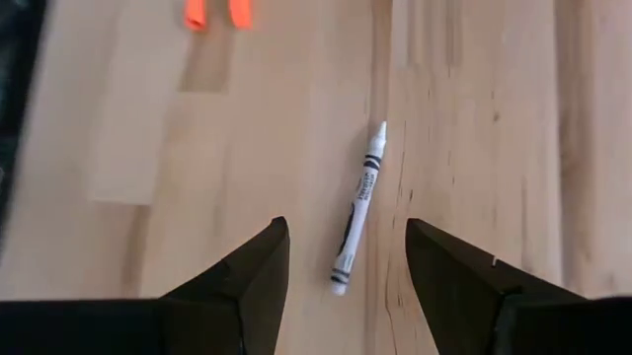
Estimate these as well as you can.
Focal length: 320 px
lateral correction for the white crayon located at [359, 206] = 0.9 cm right
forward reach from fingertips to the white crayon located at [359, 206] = 5.3 cm
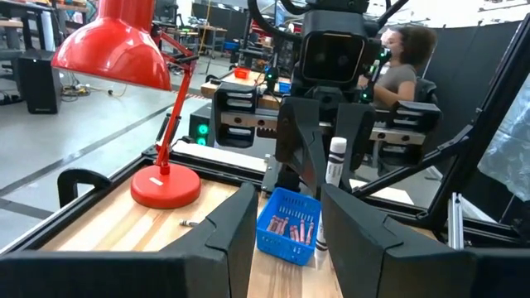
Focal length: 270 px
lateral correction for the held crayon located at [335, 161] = 3.0 cm right
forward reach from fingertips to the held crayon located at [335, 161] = 5.0 cm
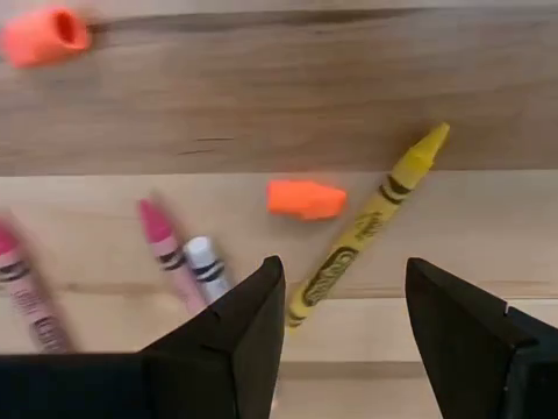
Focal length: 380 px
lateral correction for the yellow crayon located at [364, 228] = 0.5 cm right
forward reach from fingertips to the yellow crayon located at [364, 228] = 1.5 cm
